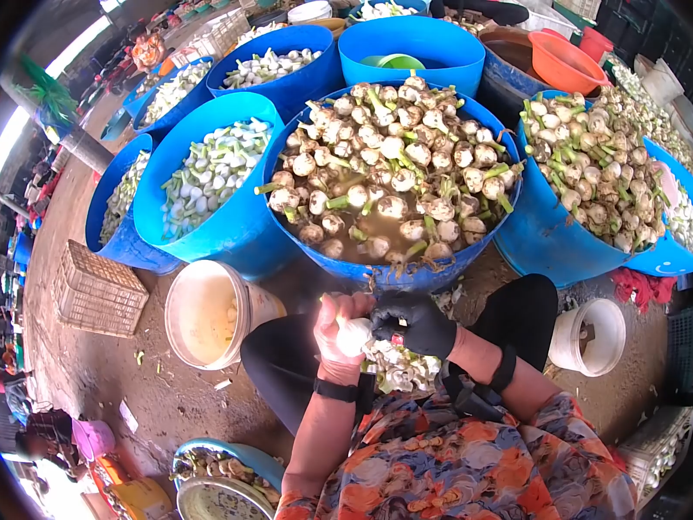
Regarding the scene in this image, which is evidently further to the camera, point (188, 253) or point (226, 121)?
point (226, 121)

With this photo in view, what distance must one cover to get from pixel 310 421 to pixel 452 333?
0.740ft

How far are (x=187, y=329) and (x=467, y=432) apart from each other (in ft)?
2.538

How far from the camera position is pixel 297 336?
0.506 metres

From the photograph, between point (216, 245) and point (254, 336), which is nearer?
point (254, 336)

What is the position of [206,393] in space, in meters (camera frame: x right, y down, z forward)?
(-0.573, 0.533, 0.865)

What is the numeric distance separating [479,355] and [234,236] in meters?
0.605

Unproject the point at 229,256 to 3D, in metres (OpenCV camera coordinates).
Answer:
(-0.325, -0.012, 0.686)

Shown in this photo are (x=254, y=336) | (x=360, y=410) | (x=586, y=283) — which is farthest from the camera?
(x=586, y=283)

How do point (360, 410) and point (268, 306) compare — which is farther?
point (268, 306)

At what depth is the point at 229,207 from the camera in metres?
0.560

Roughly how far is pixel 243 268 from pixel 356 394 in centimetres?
57.3

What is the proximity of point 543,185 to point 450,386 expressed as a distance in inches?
18.41

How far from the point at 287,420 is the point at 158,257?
2.920ft

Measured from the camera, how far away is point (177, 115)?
0.845 metres

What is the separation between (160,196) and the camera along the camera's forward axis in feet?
2.473

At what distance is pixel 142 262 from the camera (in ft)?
2.825

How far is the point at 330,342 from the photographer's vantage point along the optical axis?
13.74 inches

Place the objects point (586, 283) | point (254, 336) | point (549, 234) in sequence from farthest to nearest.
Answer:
point (586, 283)
point (549, 234)
point (254, 336)

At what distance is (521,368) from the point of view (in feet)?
0.898

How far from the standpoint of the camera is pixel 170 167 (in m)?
0.773

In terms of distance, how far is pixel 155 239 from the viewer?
2.219 feet

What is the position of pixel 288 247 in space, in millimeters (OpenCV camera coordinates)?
(-188, -41, 846)
